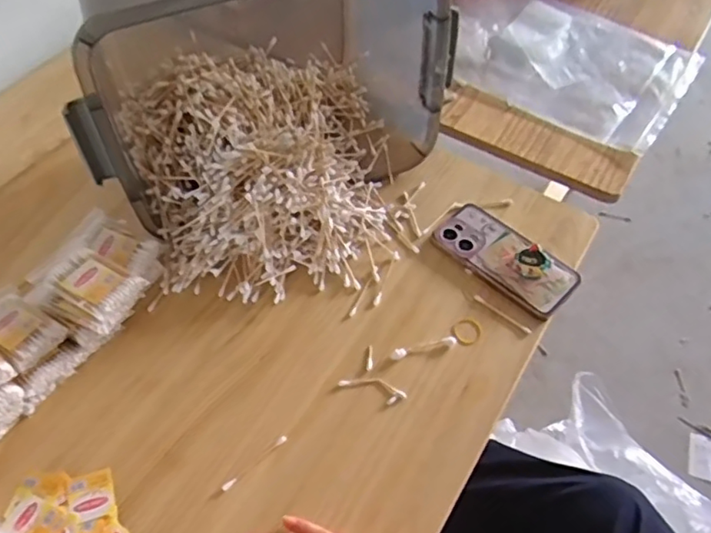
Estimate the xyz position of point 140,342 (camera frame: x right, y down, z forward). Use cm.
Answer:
(-22.3, 8.0, 59.8)

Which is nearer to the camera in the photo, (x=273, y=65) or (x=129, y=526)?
(x=129, y=526)

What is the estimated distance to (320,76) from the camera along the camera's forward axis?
793 millimetres

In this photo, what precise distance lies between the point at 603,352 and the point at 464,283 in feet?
2.474

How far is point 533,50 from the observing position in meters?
0.944

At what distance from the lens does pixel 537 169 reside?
0.811 metres

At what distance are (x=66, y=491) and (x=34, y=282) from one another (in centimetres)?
20.3

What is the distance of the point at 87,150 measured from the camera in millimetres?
592

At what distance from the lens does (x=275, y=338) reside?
23.68 inches

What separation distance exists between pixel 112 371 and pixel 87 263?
0.110 metres

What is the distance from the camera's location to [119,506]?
0.497 m

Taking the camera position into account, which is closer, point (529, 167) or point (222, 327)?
point (222, 327)

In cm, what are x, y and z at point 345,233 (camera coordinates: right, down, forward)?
(-1.2, -3.5, 66.8)

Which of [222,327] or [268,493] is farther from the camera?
[222,327]

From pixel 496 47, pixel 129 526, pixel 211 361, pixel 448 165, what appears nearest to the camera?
pixel 129 526

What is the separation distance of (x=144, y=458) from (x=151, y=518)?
55 mm

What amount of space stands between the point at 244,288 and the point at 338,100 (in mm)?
306

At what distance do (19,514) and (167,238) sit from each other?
0.307 m

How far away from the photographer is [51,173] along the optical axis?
0.731m

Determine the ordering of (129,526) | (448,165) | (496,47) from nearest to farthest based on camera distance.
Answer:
(129,526)
(448,165)
(496,47)

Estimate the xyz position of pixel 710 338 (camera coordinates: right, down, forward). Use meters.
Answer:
(0.804, 0.166, 1.311)

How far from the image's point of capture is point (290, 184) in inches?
24.43

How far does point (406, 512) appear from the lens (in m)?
0.502
